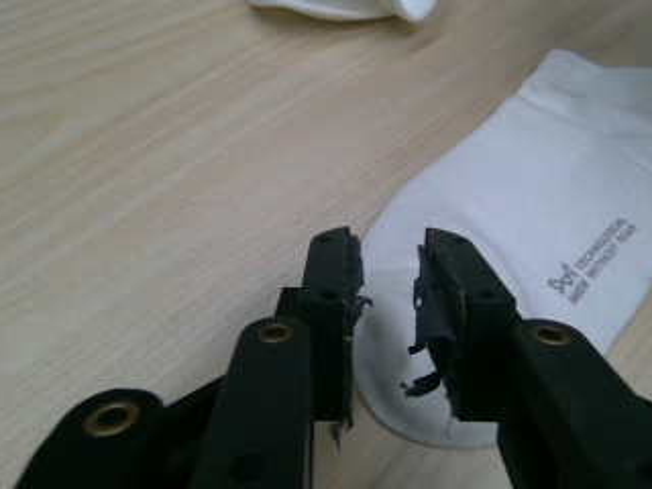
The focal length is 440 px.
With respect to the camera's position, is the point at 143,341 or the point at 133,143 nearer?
the point at 143,341

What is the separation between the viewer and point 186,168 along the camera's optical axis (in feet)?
0.494

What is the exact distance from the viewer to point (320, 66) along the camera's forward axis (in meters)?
0.182

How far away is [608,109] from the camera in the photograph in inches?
6.82

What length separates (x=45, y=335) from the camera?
0.120 metres

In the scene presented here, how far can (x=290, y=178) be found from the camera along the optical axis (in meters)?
0.152

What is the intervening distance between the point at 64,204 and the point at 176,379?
6.7 cm

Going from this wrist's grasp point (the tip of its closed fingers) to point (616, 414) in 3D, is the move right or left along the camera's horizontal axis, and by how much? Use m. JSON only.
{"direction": "right", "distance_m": 0.019}

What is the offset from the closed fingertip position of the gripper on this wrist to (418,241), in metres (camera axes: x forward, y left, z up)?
(0.026, -0.013, 0.009)

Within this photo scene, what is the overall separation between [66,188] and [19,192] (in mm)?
13

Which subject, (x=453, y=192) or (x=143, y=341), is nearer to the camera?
(x=143, y=341)

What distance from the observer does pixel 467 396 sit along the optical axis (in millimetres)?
74

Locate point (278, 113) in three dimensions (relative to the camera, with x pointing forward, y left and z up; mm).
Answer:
(167, 18, 49)

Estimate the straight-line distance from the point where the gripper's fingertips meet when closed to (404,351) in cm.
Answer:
2.5

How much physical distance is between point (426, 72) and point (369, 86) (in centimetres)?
2.8

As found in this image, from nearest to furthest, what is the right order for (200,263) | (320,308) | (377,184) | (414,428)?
1. (320,308)
2. (414,428)
3. (200,263)
4. (377,184)

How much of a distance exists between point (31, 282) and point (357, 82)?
0.132 meters

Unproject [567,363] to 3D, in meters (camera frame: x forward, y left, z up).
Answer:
(0.061, -0.034, -0.017)

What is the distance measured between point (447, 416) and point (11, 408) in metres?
0.108

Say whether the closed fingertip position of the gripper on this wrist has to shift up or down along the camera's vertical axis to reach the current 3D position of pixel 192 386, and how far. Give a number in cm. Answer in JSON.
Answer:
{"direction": "down", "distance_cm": 2.9}

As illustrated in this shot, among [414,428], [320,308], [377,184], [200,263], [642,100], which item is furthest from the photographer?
[642,100]

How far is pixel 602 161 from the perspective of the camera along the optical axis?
0.532ft

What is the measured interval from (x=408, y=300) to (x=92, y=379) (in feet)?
0.283

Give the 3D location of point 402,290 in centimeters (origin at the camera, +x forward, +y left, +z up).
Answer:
(13.0, -2.3, -1.4)

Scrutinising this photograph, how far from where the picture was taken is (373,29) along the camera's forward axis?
0.651 ft

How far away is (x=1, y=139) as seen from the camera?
151 millimetres

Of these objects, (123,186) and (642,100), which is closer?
(123,186)
